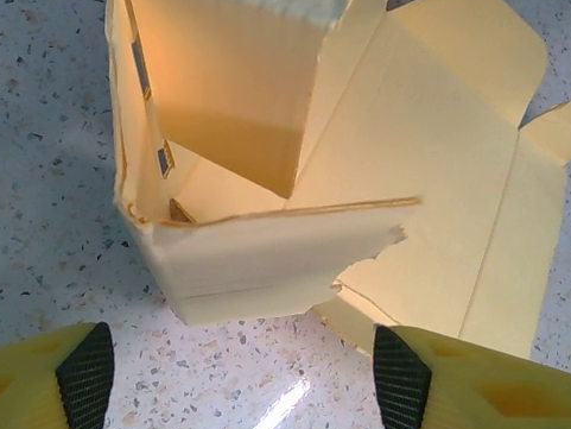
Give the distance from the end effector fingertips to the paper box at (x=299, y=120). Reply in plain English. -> Around 4.7 cm, I'd say.
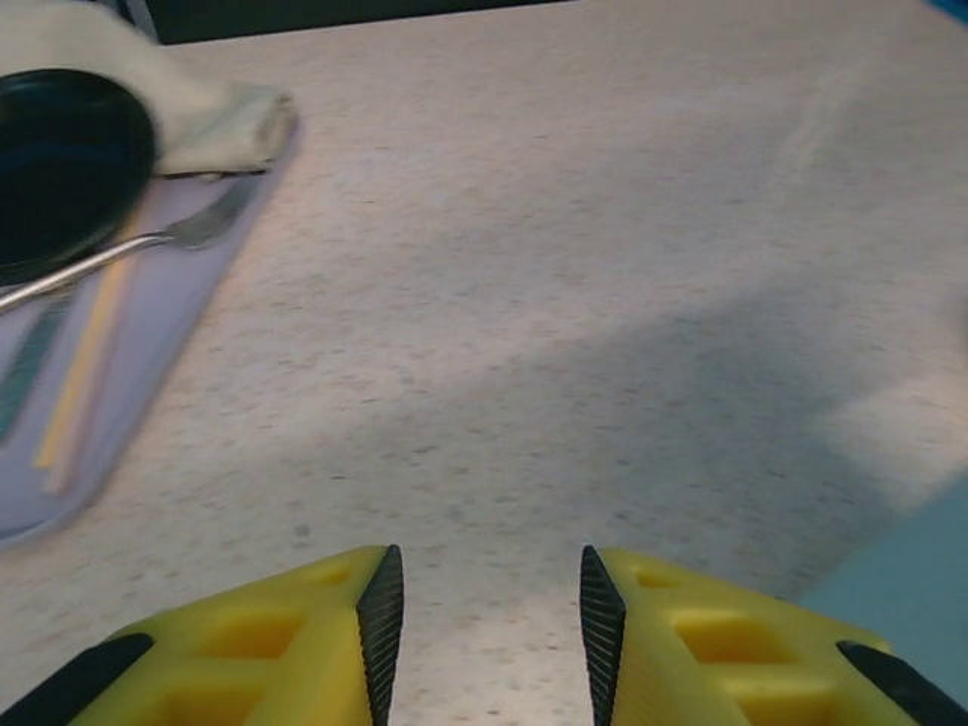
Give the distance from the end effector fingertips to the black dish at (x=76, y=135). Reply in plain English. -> Around 37.2 cm, I'd say.
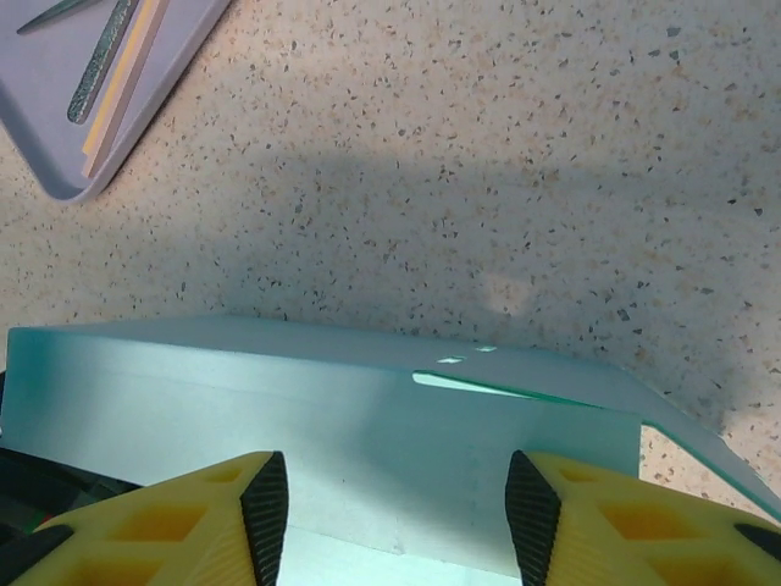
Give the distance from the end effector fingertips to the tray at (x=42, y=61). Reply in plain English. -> Around 37.8 cm, I'd say.
